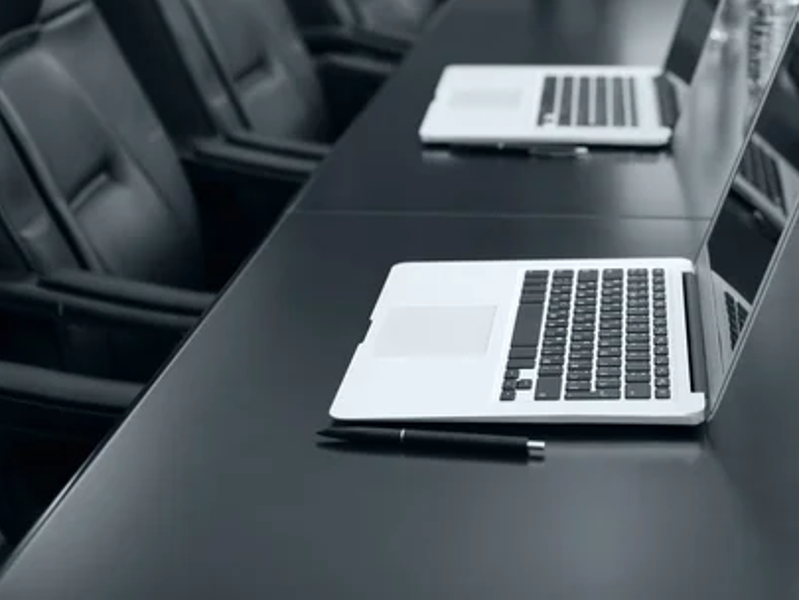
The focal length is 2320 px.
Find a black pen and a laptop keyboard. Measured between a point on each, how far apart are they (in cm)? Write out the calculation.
Black pen: pixel (436, 441), depth ≈ 139.0 cm
Laptop keyboard: pixel (590, 336), depth ≈ 150.4 cm
Difference in the image plane ≈ 10.8 cm
Depth difference = 150.4 - 139.0 = 11.4 cm
Total distance = sqrt(difference in the image plane^2 + depth difference^2) = sqrt(10.8^2 + 11.4^2) = 15.7 cm
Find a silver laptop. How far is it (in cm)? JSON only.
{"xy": [602, 302], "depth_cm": 156.7}
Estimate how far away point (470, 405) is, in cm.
141.5
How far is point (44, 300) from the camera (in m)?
1.84
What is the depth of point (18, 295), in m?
1.85
